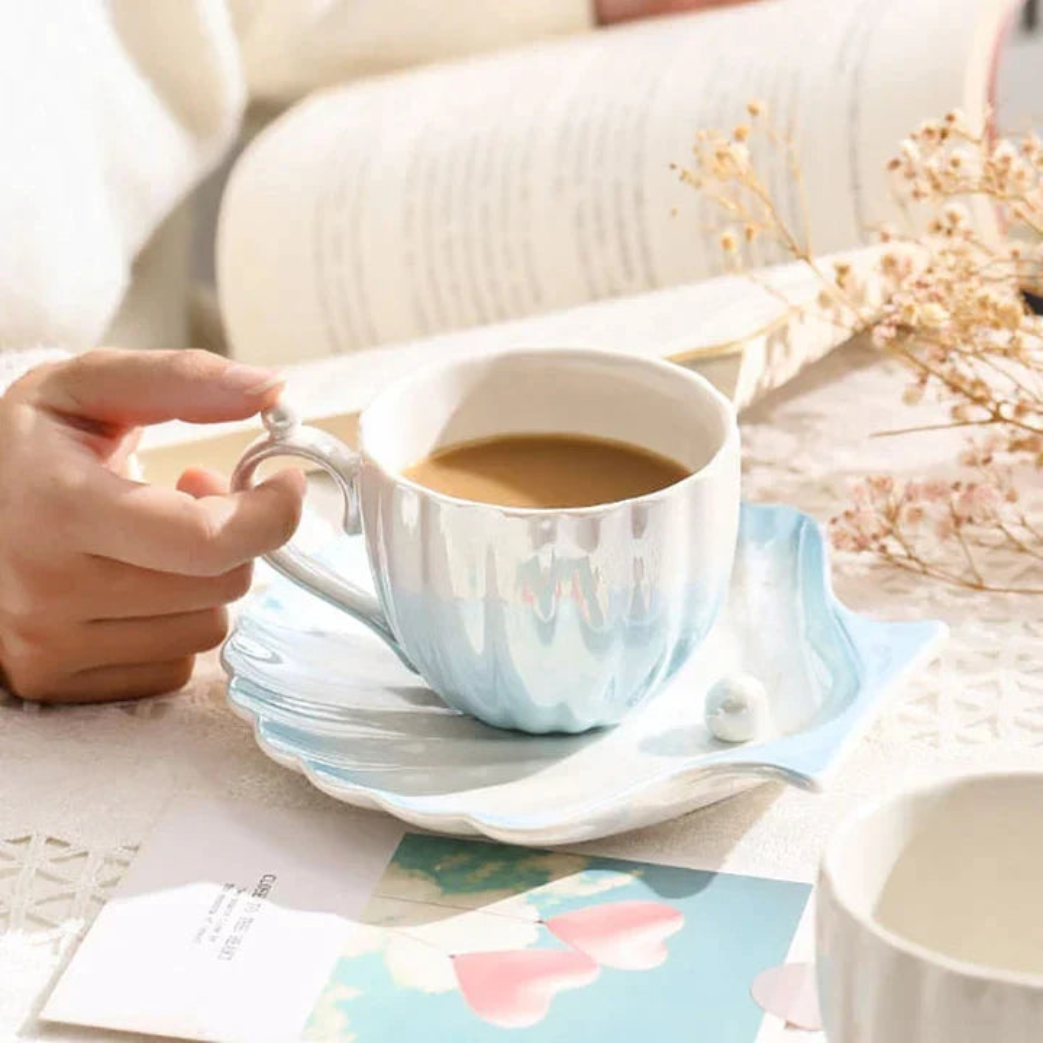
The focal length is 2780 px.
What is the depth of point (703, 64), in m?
0.93
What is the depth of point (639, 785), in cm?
60.4
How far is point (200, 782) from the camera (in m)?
0.65
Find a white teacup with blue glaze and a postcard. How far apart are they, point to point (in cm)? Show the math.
White teacup with blue glaze: at (533, 567), depth ≈ 61.3 cm
Postcard: at (420, 940), depth ≈ 59.4 cm
Gap across the image ≈ 8.3 cm
Depth gap = 61.3 - 59.4 = 1.9 cm
Distance = √(gap across the image² + depth gap²) = √(8.3² + 1.9²) = 8.5 cm
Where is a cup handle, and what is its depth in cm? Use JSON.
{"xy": [351, 525], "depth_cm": 65.7}
